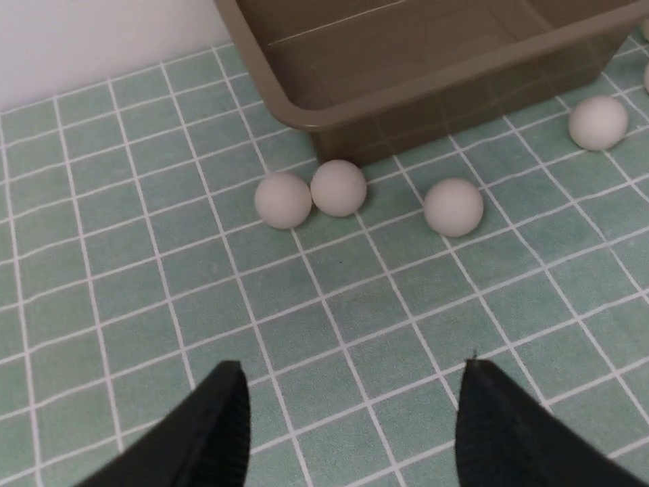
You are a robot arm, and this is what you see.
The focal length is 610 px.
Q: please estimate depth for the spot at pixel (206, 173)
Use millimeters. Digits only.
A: 478
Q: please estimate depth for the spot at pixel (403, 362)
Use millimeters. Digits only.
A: 376
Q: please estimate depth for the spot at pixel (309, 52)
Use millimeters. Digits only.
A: 545
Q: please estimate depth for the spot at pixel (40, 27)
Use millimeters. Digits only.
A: 502
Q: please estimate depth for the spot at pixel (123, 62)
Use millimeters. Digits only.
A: 552
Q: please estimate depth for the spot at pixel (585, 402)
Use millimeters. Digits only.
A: 352
